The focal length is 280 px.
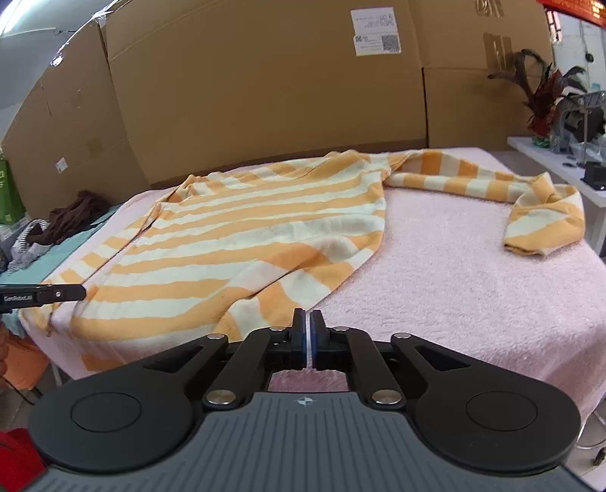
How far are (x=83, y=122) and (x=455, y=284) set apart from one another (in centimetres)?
95.6

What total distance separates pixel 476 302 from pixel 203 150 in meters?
0.589

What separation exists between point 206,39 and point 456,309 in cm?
59.2

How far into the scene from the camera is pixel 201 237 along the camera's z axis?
32.9 cm

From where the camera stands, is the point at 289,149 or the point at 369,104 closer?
the point at 369,104

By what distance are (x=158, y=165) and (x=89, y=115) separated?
317 mm

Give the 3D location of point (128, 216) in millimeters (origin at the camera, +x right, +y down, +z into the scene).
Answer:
(-396, -65, 536)

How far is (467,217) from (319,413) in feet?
0.842

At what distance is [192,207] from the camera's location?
0.446m

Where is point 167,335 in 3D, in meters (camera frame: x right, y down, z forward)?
(-0.108, 0.070, 0.193)

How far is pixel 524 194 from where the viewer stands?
0.211 metres

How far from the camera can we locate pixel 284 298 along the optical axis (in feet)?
0.671

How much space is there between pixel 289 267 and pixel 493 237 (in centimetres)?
18.1

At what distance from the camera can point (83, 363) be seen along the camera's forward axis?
218 millimetres

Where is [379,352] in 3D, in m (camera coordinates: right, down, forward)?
(0.024, 0.035, 0.085)

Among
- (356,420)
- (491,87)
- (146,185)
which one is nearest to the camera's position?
(356,420)

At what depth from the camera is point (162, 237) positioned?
1.199 feet

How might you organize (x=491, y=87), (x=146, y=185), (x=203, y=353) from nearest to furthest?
(x=203, y=353)
(x=491, y=87)
(x=146, y=185)

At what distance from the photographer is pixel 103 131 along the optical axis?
1.947 feet

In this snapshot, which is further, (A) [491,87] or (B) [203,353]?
(A) [491,87]

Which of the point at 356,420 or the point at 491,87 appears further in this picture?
the point at 491,87

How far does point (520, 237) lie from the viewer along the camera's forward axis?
0.186 m

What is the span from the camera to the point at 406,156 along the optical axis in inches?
12.99
